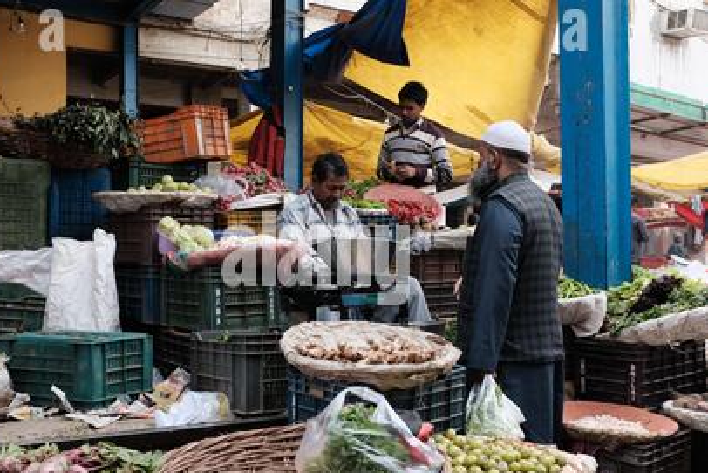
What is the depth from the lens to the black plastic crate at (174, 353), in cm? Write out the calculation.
Edges: (166, 327), (166, 374)
Real size across the line of sight ~ 36.4 cm
Size in the image = 374 - 327 = 47 px
Focal length ~ 750 px
Depth = focal length * real size / size in the image = 750 * 36.4 / 47 = 580.9 cm
